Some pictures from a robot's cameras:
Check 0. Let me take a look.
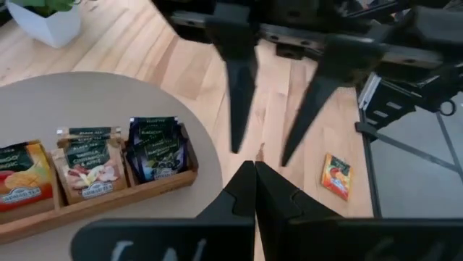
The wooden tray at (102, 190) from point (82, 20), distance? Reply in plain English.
The Euclidean distance from the wooden tray at (102, 190) to point (82, 20) measures 353 mm.
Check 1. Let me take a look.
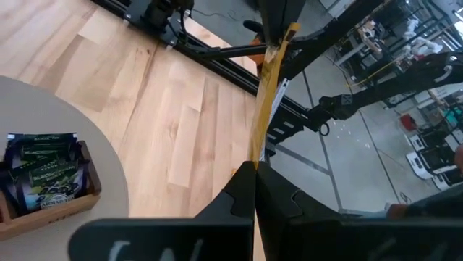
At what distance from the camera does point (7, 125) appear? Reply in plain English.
From where the picture was taken, point (7, 125) is about 305 mm away.
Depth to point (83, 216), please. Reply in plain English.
The camera's distance to point (83, 216) comes out to 306 mm.
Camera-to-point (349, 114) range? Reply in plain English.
From where the picture was taken, point (349, 114) is about 778 mm away.
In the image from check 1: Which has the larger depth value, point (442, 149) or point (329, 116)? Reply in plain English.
Of point (442, 149) and point (329, 116), the more distant from the viewpoint is point (442, 149).
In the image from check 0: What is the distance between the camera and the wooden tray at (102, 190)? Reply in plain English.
From the lens, the wooden tray at (102, 190) is about 282 mm away.
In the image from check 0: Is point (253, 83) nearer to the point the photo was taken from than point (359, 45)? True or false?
False
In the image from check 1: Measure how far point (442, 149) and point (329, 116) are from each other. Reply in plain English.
Straight-line distance, point (442, 149) to point (329, 116): 4939 mm.
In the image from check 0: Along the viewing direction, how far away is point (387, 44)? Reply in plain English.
The camera's distance to point (387, 44) comes out to 136 mm.
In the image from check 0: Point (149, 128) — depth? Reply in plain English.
Point (149, 128) sits 302 mm from the camera.
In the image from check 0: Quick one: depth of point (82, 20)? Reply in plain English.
The estimated depth of point (82, 20) from the camera is 445 mm.
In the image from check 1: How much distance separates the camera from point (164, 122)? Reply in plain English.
The depth of point (164, 122) is 466 mm.
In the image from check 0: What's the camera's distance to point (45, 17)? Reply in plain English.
Point (45, 17) lies at roughly 342 mm from the camera.
